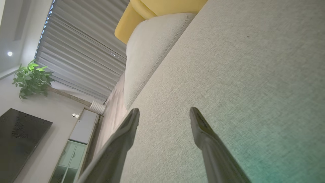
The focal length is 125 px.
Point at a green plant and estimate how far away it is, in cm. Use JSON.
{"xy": [31, 77], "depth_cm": 244.1}
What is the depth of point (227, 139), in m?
0.123
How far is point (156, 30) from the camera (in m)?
0.675
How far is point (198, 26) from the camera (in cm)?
28.0
